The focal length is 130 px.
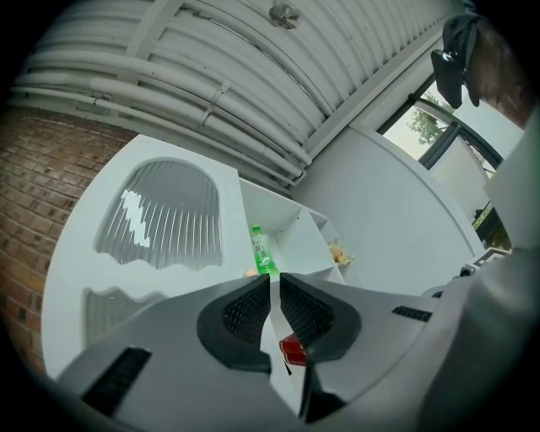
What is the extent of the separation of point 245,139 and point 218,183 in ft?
2.363

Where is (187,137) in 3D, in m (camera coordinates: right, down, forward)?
(-0.599, -0.551, 0.746)

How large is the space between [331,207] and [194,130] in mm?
1270

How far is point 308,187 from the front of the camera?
136.2cm

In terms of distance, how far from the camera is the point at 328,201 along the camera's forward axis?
115.5 centimetres

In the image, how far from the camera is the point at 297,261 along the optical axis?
1.924 ft

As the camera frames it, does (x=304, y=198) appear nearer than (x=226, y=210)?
No

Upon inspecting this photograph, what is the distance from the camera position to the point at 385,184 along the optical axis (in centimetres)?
80.2

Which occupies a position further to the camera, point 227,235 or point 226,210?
point 226,210

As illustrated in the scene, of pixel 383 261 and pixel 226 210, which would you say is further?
pixel 383 261

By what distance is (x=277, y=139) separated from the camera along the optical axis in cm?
91.3

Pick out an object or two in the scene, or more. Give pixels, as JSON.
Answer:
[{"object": "window", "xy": [439, 126]}]

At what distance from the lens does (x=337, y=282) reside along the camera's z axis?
1.414 feet

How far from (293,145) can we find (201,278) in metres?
1.107

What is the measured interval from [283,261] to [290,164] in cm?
88.6

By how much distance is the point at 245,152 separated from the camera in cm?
97.8

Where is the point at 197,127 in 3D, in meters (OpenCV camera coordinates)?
(-0.506, -0.587, 0.708)

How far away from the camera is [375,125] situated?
103.0 centimetres
